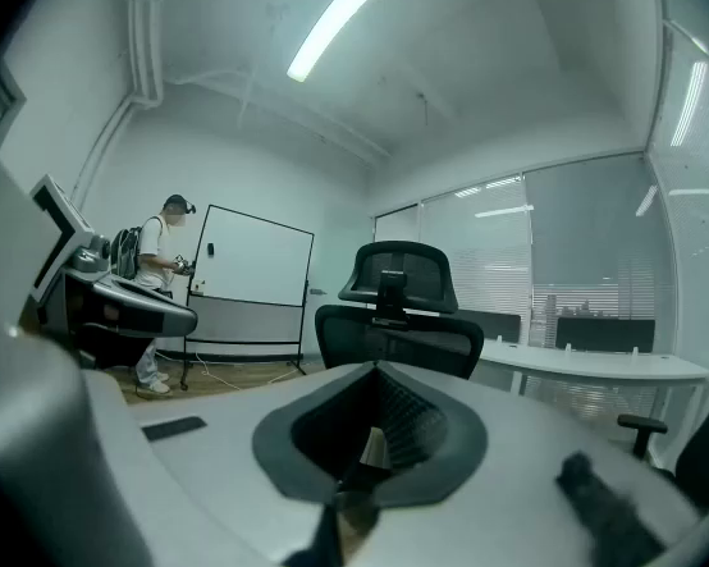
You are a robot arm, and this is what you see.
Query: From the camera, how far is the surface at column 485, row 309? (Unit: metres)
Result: 1.62
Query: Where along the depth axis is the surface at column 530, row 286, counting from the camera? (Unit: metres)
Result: 1.29
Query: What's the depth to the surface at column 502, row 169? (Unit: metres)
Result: 1.51
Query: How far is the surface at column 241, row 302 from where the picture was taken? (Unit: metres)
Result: 2.29
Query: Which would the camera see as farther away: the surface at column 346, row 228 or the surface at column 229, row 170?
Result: surface at column 346, row 228
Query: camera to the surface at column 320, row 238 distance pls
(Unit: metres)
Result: 2.84
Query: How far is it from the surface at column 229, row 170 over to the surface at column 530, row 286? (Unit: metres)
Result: 3.62
